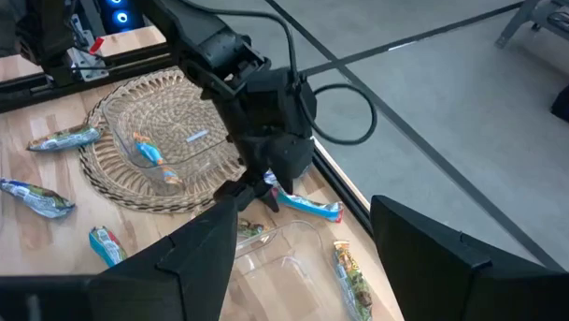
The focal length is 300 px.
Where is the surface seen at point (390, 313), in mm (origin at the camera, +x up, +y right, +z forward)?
(-228, 158, 457)

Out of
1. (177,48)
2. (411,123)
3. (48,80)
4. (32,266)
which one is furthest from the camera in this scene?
(411,123)

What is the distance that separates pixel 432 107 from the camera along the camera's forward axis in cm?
206.8

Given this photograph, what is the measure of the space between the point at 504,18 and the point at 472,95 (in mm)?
1443

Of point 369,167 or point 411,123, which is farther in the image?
point 411,123

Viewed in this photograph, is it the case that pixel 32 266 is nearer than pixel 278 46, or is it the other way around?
pixel 32 266

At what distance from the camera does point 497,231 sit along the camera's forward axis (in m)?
1.541

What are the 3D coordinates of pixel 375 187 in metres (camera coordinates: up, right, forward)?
(-0.142, 0.477, 1.615)

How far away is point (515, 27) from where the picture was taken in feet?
8.409

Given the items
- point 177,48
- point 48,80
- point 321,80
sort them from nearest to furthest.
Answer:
point 177,48 < point 48,80 < point 321,80

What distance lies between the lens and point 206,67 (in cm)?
34.5

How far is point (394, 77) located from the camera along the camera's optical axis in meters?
2.224

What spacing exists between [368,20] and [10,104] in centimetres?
270.9

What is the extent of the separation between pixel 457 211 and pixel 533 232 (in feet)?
1.281

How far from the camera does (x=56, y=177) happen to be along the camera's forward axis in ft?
1.746

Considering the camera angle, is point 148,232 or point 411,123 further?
point 411,123

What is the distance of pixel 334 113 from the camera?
6.294ft

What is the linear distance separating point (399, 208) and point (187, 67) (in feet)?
1.061

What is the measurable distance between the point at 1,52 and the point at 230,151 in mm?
1684

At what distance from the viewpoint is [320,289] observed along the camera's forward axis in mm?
468

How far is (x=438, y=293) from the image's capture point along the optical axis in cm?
7.0

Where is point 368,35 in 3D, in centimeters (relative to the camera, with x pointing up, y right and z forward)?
(104.5, 70.1, 254.0)

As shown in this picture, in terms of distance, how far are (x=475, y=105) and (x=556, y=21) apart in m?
1.095
